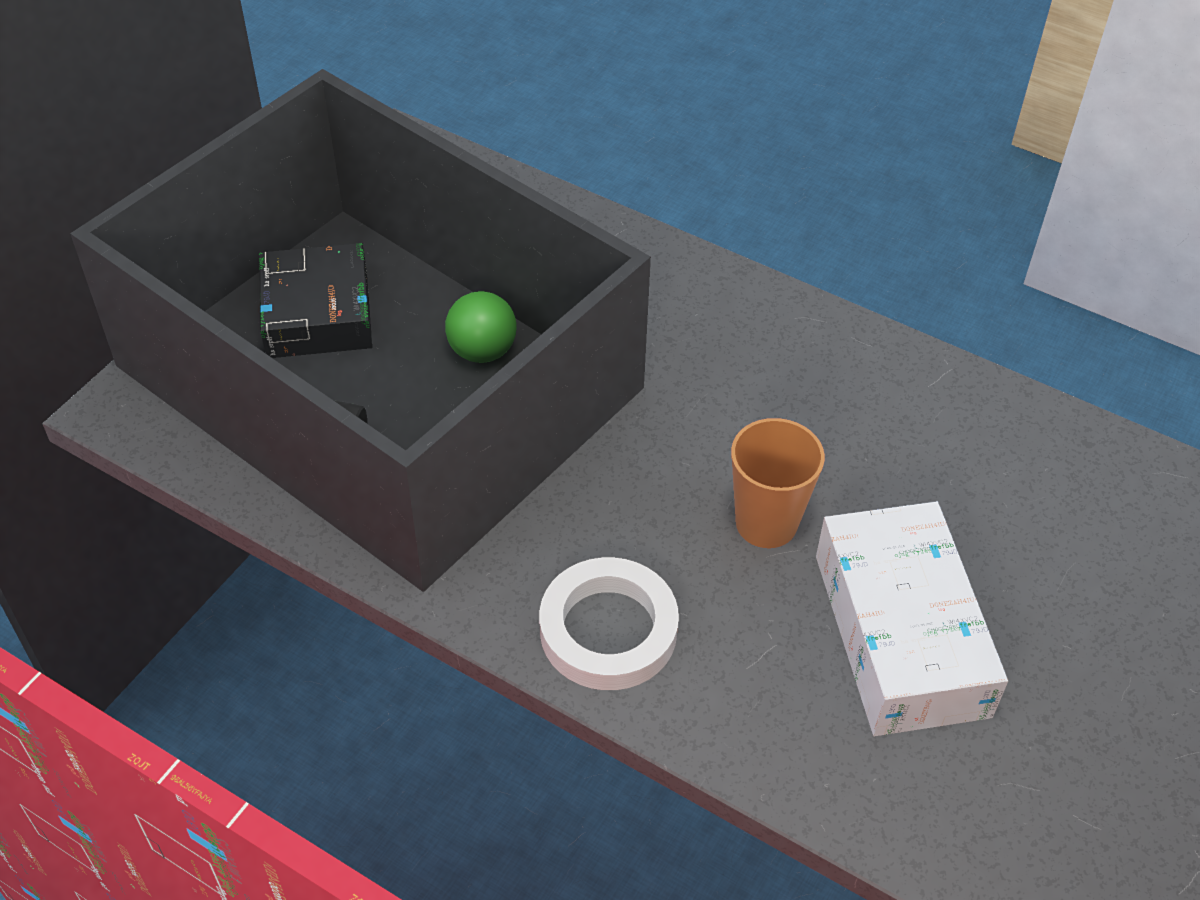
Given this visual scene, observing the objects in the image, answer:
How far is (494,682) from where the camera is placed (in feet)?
4.120

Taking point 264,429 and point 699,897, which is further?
point 699,897

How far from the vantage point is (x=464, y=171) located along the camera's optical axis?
139.4 centimetres

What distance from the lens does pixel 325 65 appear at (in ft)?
9.931

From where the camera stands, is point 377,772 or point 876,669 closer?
point 876,669

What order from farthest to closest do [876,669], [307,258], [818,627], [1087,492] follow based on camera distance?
1. [307,258]
2. [1087,492]
3. [818,627]
4. [876,669]

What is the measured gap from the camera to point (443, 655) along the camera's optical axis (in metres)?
1.274

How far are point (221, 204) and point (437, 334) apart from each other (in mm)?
234

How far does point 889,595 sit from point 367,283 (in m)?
0.611

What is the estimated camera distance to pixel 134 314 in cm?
133.7

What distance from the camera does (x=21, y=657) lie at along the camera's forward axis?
2.169 meters

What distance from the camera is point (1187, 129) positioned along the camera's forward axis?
229.0 centimetres

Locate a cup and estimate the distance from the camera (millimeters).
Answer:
(778,466), 1327 millimeters

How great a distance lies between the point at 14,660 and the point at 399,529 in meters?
0.315

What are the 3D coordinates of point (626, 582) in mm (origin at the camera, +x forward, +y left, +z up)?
(1280, -22, -111)

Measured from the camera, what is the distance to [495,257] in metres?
1.449

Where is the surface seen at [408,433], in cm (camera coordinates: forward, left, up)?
(139.9, 17.5, 1.5)

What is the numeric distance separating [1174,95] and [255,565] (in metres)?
1.528
